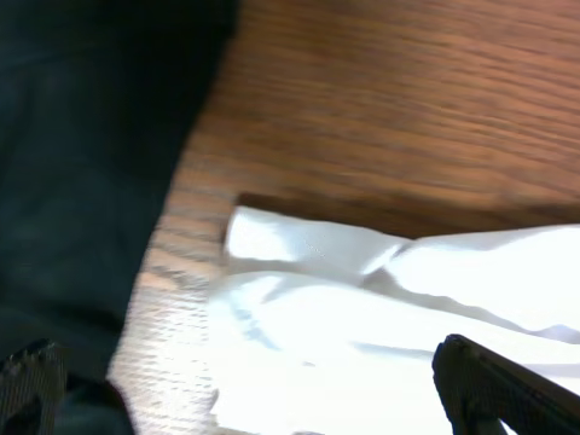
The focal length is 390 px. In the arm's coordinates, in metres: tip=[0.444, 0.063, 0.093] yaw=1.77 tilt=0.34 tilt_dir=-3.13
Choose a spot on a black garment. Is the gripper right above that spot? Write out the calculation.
Black garment: pixel (34, 96)
Where the gripper would land: (236, 263)
Gap right in the picture ≈ -0.089 m
Gap up in the picture ≈ 0.077 m
Picture right, in the arm's axes = (cos(yaw), sin(yaw)) = (cos(1.77), sin(1.77)) = (-0.198, 0.980)
Picture up, in the arm's axes = (-sin(yaw), cos(yaw)) = (-0.980, -0.198)
Move = gap right × picture right + gap up × picture up = -0.089 × (-0.198, 0.980) + 0.077 × (-0.980, -0.198) = (-0.058, -0.102) m
Goal = tip + move = (0.444, 0.063) + (-0.058, -0.102) = (0.386, -0.039) m
Length of the move = √((-0.058)² + (-0.102)²) = 0.117 m
Lined up (within 0.02 m)? 0.117 ≥ 0.02, so no
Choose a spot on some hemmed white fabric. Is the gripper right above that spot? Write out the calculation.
Hemmed white fabric: pixel (340, 297)
Where the gripper would land: (236, 263)
Gap right in the picture ≈ 0.048 m
Gap up in the picture ≈ -0.015 m
Picture right, in the arm's axes = (cos(yaw), sin(yaw)) = (cos(1.77), sin(1.77)) = (-0.198, 0.980)
Picture up, in the arm's axes = (-sin(yaw), cos(yaw)) = (-0.980, -0.198)
Move = gap right × picture right + gap up × picture up = 0.048 × (-0.198, 0.980) + (-0.015) × (-0.980, -0.198) = (0.005, 0.050) m
Goal = tip + move = (0.444, 0.063) + (0.005, 0.050) = (0.449, 0.113) m
Length of the move = √(0.005² + 0.050²) = 0.050 m
Lined up (within 0.02 m)? 0.050 ≥ 0.02, so no
